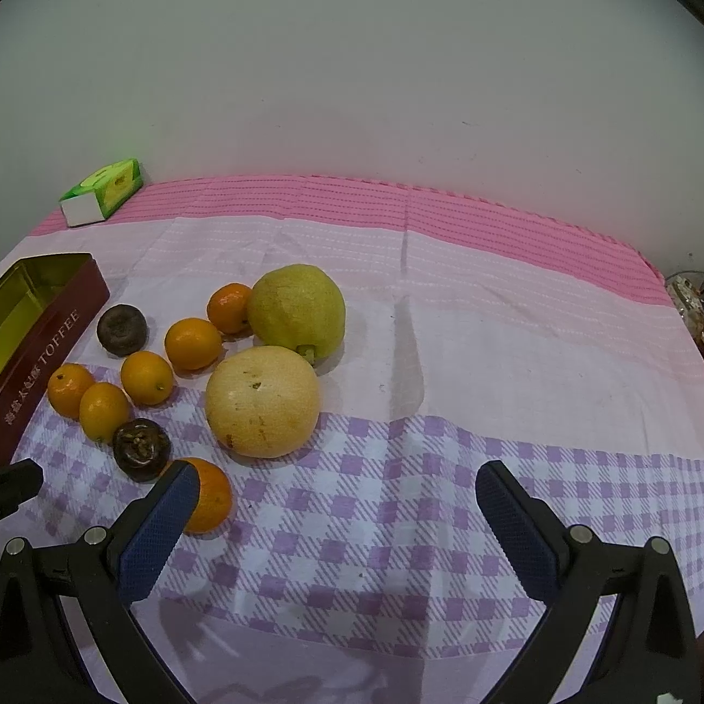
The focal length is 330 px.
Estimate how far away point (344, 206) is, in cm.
39.0
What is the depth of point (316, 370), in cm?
23.1
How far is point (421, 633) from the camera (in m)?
0.122
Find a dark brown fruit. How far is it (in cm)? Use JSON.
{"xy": [121, 328], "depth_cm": 22.1}
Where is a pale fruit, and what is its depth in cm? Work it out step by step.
Location: (262, 399)
Edge pixels: (206, 402), (320, 402)
Apparent size = 320 − 206 = 114 px
True size ≈ 6.2 cm
Depth = focal length × true size / apparent size = 330 × 6.2 / 114 = 17.9 cm
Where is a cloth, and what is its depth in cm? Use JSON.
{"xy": [527, 340], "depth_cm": 26.0}
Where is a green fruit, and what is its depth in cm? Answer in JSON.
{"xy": [295, 309], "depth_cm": 19.3}
